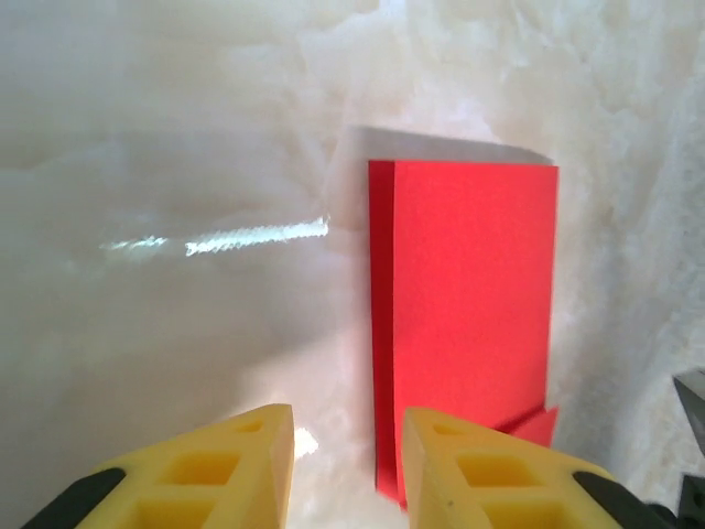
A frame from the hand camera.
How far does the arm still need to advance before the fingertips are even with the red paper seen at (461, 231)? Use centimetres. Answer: 5.1 cm
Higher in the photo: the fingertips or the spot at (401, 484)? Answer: the fingertips
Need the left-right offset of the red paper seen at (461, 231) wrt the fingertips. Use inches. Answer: 1.3 in right
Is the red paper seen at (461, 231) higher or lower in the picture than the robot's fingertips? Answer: higher
